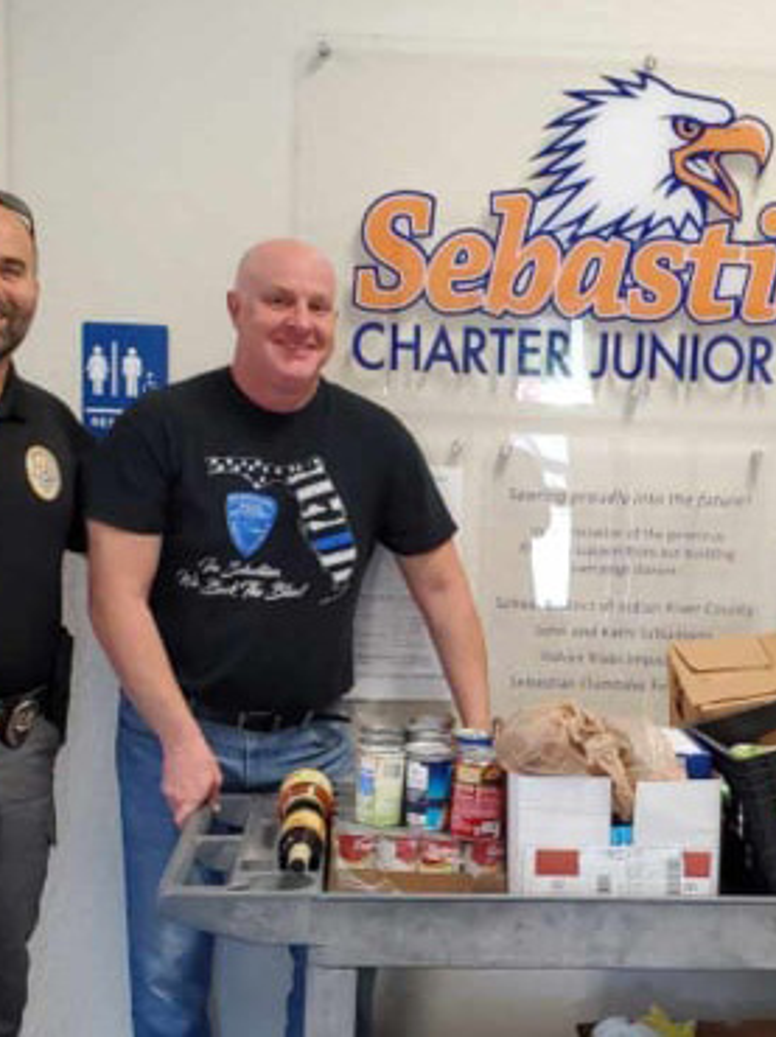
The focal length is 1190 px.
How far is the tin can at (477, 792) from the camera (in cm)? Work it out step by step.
Opposite edges: (481, 745), (474, 839)
Physical size ≈ 12.9 cm
Apparent size = √((481 − 474)² + (839 − 745)²) = 94 px
Depth = focal length × physical size / apparent size = 1190 × 12.9 / 94 = 163.3 cm
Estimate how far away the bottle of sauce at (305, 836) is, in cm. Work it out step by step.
Opposite edges: (302, 807), (302, 873)
Physical size ≈ 8.7 cm
Apparent size = 873 − 807 = 66 px
Depth = focal length × physical size / apparent size = 1190 × 8.7 / 66 = 156.9 cm
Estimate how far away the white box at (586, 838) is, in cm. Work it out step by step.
Opposite edges: (506, 834), (721, 839)
Physical size ≈ 27.6 cm
Apparent size = √((721 − 506)² + (839 − 834)²) = 215 px
Depth = focal length × physical size / apparent size = 1190 × 27.6 / 215 = 152.8 cm
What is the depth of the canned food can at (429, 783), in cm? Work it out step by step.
Opposite edges: (431, 736), (426, 831)
Physical size ≈ 13.3 cm
Apparent size = √((431 − 426)² + (831 − 736)²) = 95 px
Depth = focal length × physical size / apparent size = 1190 × 13.3 / 95 = 166.6 cm
